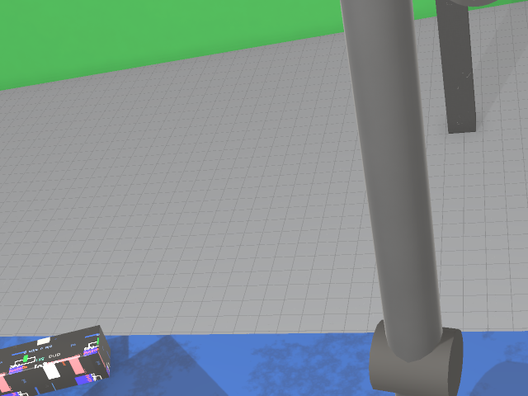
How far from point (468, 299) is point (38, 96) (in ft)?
6.908

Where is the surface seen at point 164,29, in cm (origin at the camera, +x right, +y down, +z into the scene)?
(-39.5, -67.0, 336.3)

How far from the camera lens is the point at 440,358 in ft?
2.176

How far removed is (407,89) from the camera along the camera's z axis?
552mm

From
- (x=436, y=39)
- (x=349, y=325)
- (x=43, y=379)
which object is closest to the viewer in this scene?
(x=43, y=379)

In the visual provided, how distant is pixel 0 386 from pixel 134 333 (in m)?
1.259

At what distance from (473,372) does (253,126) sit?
2.110 meters

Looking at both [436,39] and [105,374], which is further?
[436,39]

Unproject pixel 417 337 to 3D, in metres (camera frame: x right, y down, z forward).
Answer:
(0.119, 0.108, 0.657)

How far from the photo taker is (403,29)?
0.532m

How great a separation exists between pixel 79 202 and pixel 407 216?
2.238m

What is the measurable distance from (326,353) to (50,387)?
30.4 cm

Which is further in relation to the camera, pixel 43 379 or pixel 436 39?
pixel 436 39

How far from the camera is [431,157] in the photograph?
251.9 centimetres

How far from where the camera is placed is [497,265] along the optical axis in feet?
6.861

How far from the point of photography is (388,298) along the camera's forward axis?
2.124ft

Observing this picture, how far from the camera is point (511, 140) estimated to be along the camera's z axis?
250.4 centimetres

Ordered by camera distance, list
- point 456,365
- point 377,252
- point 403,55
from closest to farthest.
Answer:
point 403,55 → point 377,252 → point 456,365

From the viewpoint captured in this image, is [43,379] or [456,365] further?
[43,379]

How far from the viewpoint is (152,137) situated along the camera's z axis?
2972mm

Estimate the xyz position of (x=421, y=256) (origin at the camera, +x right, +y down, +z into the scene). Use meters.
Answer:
(0.115, 0.043, 0.620)

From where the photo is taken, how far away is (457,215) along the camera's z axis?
2.277 metres

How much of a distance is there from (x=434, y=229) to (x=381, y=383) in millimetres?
1605
